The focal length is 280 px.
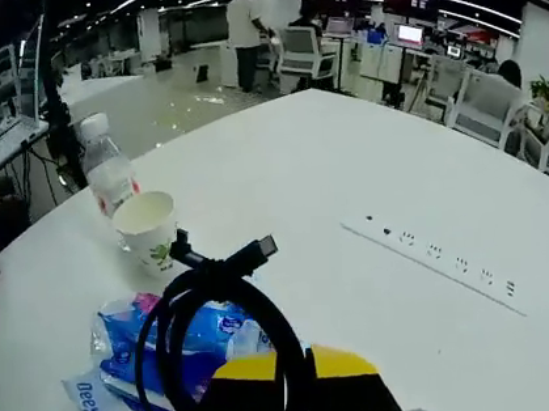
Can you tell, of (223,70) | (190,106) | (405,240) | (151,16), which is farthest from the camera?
(151,16)

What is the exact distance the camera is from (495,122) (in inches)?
58.92

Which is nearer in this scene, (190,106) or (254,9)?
(254,9)

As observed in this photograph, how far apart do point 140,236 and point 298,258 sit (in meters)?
0.177

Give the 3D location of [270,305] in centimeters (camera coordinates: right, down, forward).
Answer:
(-0.2, 4.3, 11.3)

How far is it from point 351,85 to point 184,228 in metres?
4.250

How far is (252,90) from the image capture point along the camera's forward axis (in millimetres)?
3572

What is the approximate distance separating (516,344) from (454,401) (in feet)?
0.384

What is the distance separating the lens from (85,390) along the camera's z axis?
0.165 m

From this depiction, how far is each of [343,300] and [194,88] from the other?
4.679 metres

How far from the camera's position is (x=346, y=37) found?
2.910 metres

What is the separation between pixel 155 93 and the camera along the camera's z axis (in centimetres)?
415.9

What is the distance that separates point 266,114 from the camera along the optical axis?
725mm

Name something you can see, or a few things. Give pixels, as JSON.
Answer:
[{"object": "cup", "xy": [148, 228]}, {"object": "blue packets", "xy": [152, 342]}, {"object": "coiled black cable", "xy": [198, 316]}]

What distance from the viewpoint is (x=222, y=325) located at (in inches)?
8.13

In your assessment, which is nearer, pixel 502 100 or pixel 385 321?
pixel 385 321

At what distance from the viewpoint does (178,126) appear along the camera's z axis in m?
2.758

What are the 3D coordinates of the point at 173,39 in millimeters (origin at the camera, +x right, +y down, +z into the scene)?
(-2083, -3401, 4639)
